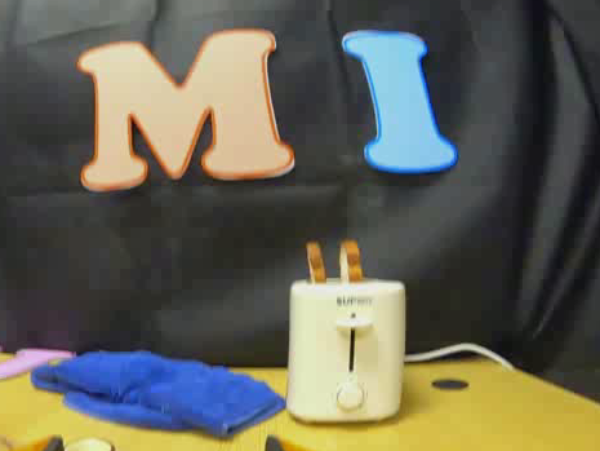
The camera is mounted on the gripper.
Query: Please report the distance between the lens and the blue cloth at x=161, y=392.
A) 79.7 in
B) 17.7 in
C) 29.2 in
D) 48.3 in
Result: B)
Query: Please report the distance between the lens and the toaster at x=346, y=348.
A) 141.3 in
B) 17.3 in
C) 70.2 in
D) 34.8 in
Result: B)
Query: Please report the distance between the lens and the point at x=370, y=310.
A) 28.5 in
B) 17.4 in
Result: B)
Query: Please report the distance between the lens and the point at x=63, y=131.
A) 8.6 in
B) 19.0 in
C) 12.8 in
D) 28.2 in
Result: D)
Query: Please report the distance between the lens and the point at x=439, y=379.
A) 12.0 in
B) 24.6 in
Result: B)
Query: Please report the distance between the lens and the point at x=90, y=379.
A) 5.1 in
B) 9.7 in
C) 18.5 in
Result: C)
